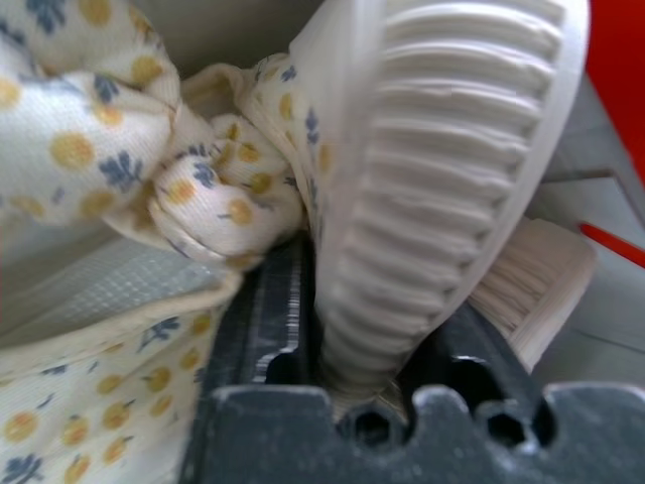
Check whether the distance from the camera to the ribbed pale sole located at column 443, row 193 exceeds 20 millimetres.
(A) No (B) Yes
(B) Yes
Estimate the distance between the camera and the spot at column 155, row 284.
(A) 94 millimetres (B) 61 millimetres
(A) 94 millimetres
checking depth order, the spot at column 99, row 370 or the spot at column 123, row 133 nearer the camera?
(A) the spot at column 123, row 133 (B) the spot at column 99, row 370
(A) the spot at column 123, row 133
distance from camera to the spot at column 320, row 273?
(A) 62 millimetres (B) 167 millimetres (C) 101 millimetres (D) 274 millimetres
(A) 62 millimetres
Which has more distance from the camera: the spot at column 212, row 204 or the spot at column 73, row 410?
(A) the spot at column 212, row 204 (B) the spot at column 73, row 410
(B) the spot at column 73, row 410
